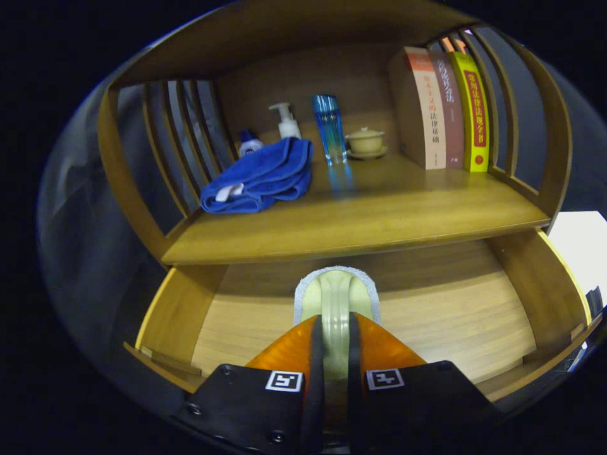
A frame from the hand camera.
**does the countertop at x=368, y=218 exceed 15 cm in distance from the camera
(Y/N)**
Y.

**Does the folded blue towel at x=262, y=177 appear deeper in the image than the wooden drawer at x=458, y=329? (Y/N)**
Y.

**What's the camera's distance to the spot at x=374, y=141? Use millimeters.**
~367 mm.

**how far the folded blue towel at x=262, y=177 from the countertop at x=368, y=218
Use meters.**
~0.173 m.

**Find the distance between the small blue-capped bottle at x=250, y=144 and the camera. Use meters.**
~0.450 m.

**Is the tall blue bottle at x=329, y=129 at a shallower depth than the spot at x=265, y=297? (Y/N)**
N.

